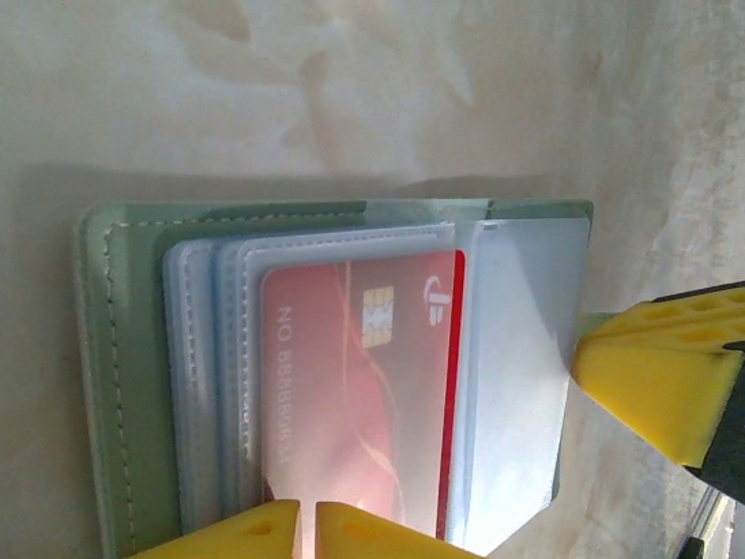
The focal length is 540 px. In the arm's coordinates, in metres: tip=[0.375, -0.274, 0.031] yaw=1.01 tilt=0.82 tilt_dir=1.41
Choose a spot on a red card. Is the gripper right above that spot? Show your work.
Red card: at (356, 337)
Spot straight below the gripper: (254, 499)
Offset right in the picture ≈ 0.011 m
Offset up in the picture ≈ 0.032 m
Picture right, in the arm's axes = (cos(yaw), sin(yaw)) = (cos(1.01), sin(1.01)) = (0.532, 0.847)
Picture up, in the arm's axes = (-sin(yaw), cos(yaw)) = (-0.847, 0.532)
Move = offset right × picture right + offset up × picture up = 0.011 × (0.532, 0.847) + 0.032 × (-0.847, 0.532) = (-0.021, 0.026) m
Goal = tip + move = (0.375, -0.274) + (-0.021, 0.026) = (0.354, -0.248) m
Distance to move = √((-0.021)² + 0.026²) = 0.033 m
Lined up (within 0.02 m)? 0.033 ≥ 0.02, so no
